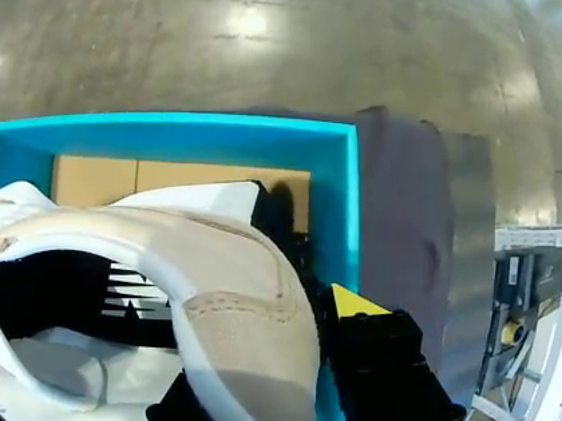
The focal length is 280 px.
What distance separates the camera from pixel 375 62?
1.226m

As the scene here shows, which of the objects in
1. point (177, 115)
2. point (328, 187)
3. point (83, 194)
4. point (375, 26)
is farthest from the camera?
point (375, 26)

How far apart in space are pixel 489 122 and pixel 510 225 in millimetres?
662

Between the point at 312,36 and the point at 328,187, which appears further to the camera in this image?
the point at 312,36

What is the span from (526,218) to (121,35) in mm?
2638

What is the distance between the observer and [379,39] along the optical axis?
123.3 cm

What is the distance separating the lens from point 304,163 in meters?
0.297

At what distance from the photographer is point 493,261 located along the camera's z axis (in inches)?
14.74

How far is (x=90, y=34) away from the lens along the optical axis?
103.0 centimetres

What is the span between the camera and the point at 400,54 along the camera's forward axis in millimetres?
1246

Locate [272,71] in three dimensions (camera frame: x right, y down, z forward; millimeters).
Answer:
(-49, -622, 1158)

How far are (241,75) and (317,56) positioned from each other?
378 mm

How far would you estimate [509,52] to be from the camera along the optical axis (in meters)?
1.381

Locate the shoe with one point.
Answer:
(130, 310)

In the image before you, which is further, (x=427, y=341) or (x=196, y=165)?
(x=427, y=341)

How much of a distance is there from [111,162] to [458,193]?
48.6 centimetres

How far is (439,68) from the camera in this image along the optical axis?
4.191 feet

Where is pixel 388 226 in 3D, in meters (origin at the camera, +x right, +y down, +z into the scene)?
(0.138, 0.023, 0.346)
